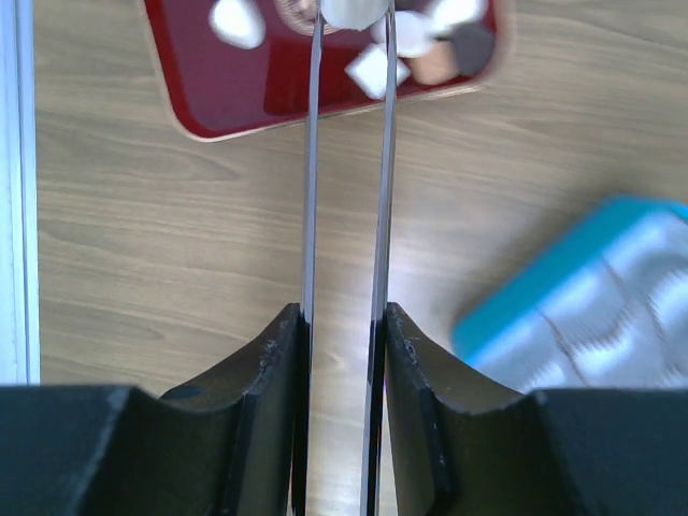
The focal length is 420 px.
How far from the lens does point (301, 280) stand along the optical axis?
13.46 inches

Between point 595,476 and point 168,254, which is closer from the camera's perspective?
point 595,476

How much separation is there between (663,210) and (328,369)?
0.889 ft

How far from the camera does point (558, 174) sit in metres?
0.311

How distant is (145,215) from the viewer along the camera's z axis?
340 mm

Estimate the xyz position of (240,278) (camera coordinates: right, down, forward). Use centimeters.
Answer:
(-8.9, 1.5, 34.8)

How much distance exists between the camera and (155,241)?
345 mm

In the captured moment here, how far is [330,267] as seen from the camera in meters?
0.340

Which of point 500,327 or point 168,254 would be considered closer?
point 500,327

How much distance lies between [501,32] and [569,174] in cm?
11.3

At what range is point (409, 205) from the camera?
12.75 inches

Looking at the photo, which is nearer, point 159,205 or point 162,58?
point 162,58

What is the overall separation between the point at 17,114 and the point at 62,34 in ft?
0.240

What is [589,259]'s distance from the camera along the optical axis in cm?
27.6

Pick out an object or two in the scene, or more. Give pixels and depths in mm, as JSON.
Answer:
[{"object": "red tray", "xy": [235, 90], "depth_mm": 310}]

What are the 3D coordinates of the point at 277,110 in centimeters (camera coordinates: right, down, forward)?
(-5.2, -11.2, 31.1)

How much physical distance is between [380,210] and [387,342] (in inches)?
8.93

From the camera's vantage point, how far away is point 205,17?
298 mm
